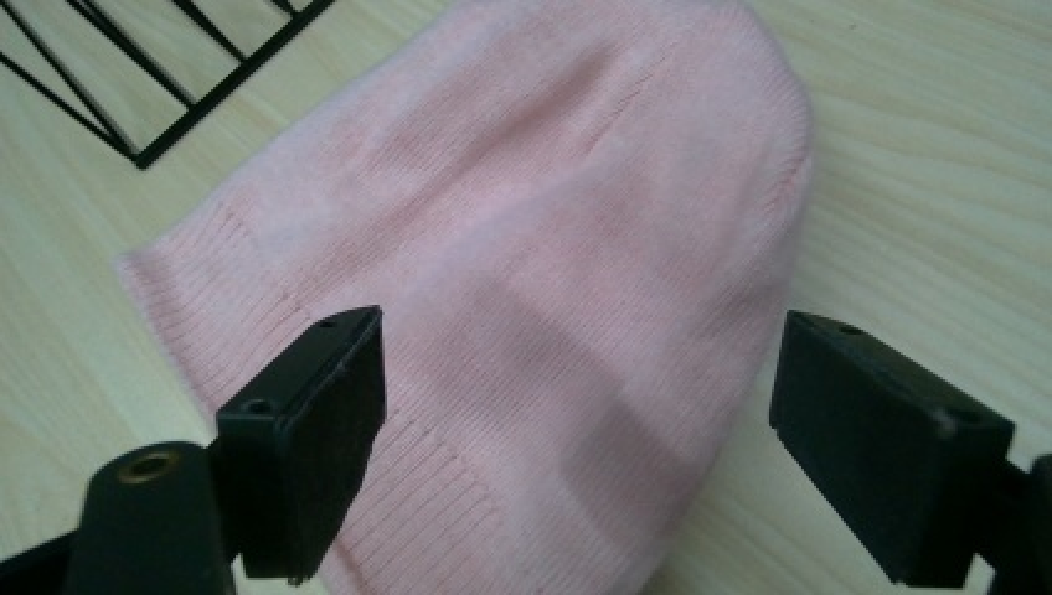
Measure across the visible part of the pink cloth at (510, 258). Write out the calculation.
Actual size ≈ 15.9 cm
Edges: (370, 72), (691, 498)
Size in pixels = sqrt((691 - 370)^2 + (498 - 72)^2) = 533 px
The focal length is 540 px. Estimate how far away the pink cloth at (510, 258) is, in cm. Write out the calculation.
Depth = focal length * actual size / size in pixels = 540 * 15.9 / 533 = 16.1 cm
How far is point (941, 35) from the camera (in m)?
0.186
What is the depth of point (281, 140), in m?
0.181
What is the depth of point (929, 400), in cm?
6.6
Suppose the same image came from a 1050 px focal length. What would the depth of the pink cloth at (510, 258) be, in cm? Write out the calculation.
Depth = focal length * actual size / size in pixels = 1050 * 15.9 / 533 = 31.3 cm
